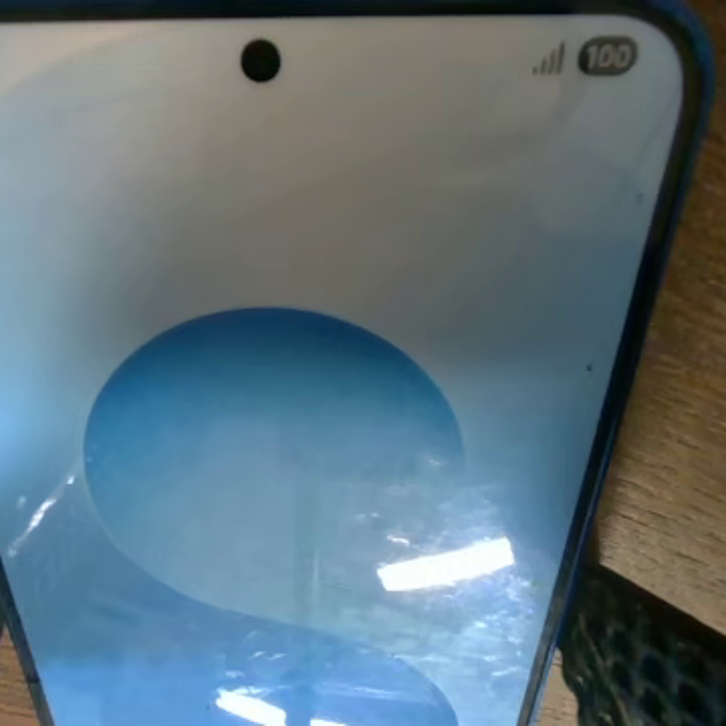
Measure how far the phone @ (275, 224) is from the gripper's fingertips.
5.6 cm
